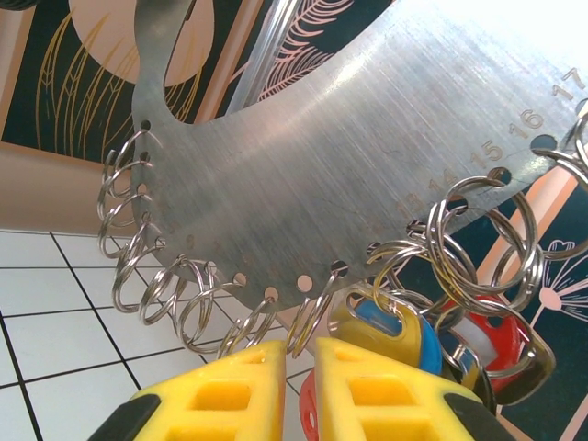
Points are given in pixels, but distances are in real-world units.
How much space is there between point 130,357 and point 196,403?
42.8 centimetres

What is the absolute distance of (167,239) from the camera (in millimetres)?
109

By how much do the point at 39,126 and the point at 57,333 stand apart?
36.2 centimetres

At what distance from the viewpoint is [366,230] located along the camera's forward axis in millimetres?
88

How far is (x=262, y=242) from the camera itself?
0.099 meters

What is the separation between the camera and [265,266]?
0.328ft

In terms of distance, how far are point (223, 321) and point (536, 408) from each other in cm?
45.0

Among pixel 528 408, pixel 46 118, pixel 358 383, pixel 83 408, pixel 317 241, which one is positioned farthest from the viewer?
pixel 46 118

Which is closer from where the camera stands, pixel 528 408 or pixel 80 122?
pixel 528 408

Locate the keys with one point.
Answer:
(397, 323)

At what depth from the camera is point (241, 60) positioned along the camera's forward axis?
0.780 m

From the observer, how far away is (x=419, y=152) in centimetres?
8.3

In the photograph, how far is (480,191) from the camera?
7.9cm

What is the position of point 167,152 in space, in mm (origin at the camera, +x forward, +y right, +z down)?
(104, -36, -21)

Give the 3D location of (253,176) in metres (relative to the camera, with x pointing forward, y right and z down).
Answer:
(0.096, -0.011, -0.013)

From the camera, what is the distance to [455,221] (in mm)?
82

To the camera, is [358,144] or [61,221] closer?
[358,144]
